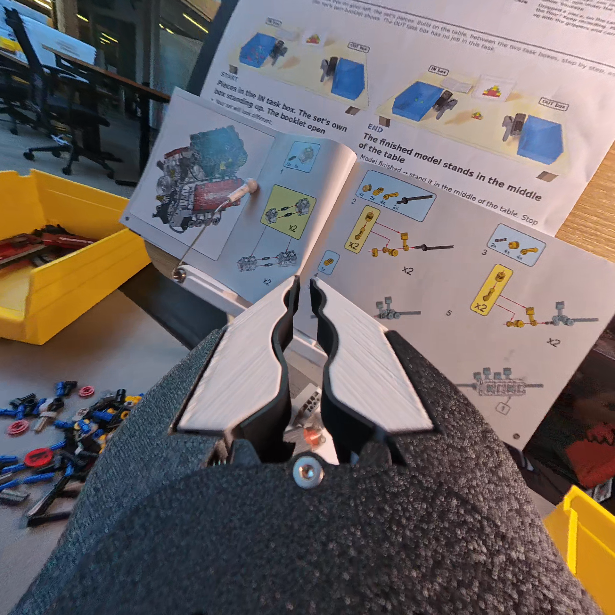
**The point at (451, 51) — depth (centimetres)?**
17.4 cm

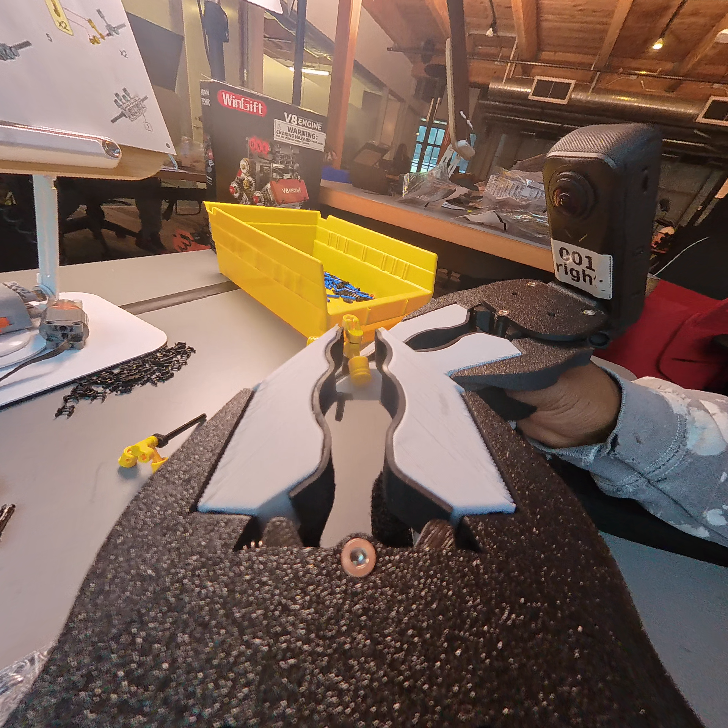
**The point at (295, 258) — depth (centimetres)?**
32.6 cm

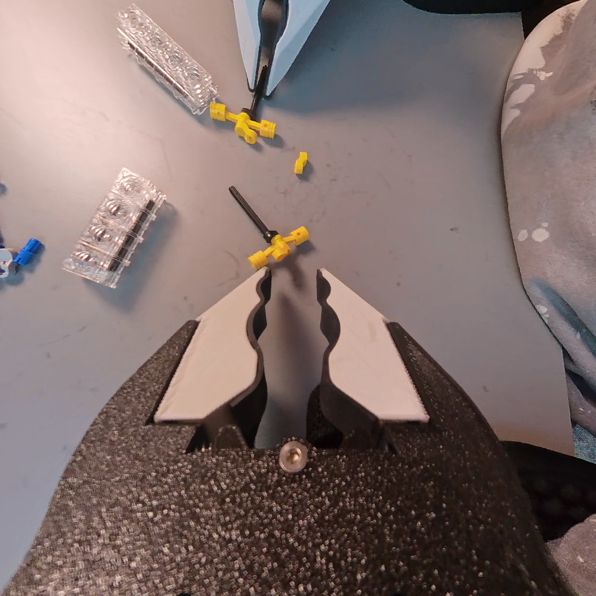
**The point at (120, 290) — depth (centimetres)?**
14.9 cm

